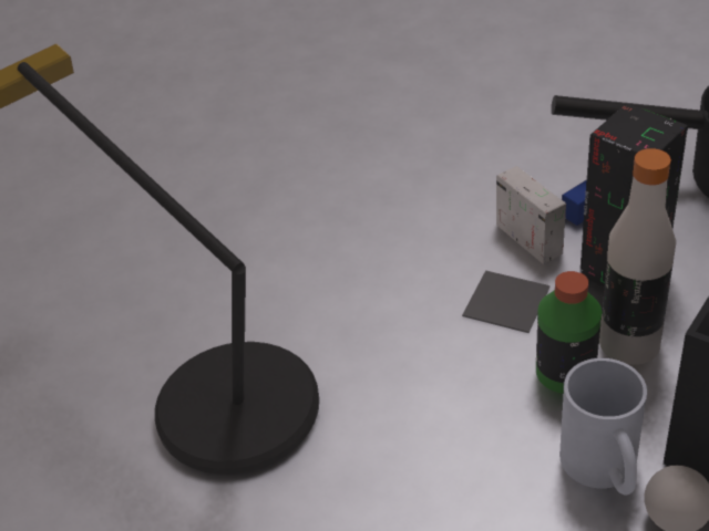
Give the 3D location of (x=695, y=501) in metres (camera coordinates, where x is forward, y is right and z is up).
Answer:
(0.888, 0.280, -0.194)

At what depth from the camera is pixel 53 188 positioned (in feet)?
4.480

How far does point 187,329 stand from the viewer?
1159 millimetres

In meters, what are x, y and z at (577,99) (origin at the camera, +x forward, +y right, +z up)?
(1.202, 0.248, 0.185)

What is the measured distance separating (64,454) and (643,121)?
0.646 metres

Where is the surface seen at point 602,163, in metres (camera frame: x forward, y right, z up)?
(1.052, 0.241, 0.100)

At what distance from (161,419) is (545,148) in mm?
593

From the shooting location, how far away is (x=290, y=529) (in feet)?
3.153

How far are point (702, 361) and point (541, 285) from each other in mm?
302

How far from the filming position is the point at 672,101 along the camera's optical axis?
138.9 centimetres

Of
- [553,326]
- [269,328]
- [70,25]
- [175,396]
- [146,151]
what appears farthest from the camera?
[70,25]

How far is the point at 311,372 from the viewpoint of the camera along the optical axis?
1079mm

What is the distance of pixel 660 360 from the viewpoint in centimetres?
106.9

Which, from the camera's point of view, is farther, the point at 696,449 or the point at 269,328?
the point at 269,328

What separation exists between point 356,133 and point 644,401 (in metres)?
0.613

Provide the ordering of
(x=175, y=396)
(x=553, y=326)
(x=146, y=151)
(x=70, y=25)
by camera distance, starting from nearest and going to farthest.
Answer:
(x=553, y=326) < (x=175, y=396) < (x=146, y=151) < (x=70, y=25)

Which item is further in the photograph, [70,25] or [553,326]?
[70,25]

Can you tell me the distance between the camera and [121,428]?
1.064m

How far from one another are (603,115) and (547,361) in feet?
1.060

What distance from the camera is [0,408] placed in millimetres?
1097

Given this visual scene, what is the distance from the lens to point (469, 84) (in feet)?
4.783

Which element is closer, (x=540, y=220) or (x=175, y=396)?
(x=175, y=396)

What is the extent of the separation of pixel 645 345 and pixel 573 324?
105mm
